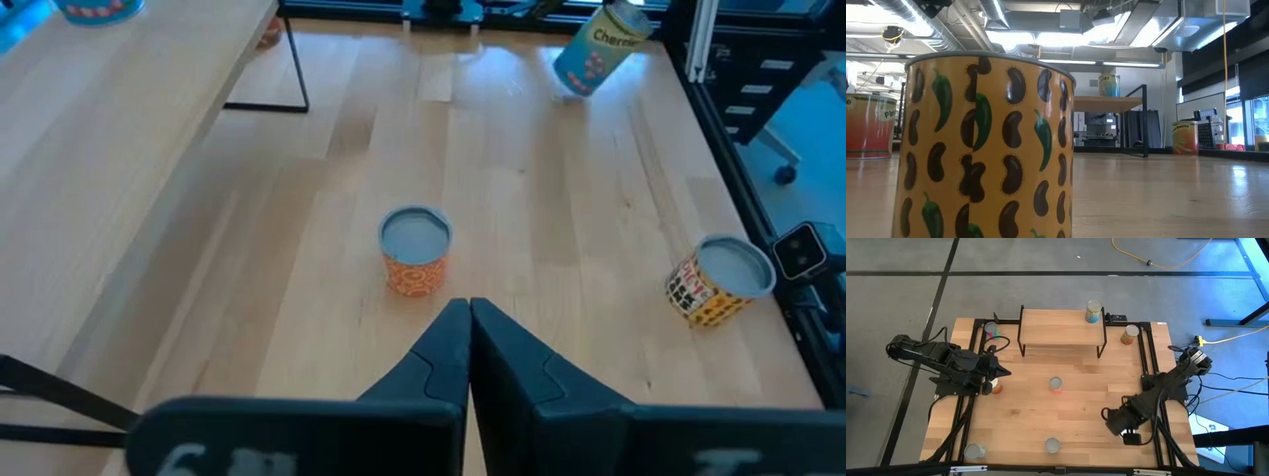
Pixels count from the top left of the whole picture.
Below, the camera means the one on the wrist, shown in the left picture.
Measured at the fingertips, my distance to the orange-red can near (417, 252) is 10.4 inches.
